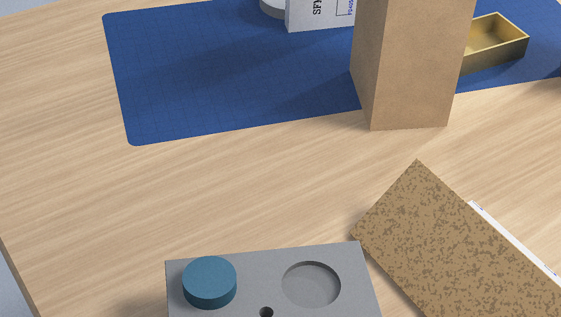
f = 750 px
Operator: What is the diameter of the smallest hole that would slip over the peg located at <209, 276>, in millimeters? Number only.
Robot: 34
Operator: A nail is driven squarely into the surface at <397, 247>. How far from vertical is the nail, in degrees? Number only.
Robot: 41
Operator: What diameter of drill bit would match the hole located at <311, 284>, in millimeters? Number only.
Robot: 38
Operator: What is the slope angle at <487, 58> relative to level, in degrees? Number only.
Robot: 90
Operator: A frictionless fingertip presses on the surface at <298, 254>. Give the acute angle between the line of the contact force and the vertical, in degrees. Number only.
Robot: 0
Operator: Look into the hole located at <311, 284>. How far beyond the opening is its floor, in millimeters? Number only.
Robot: 5
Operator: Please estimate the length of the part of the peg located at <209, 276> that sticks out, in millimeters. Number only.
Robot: 12
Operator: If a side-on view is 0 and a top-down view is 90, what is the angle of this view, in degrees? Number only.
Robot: 43
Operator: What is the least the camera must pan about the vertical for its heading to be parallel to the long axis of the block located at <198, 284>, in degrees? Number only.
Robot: 79
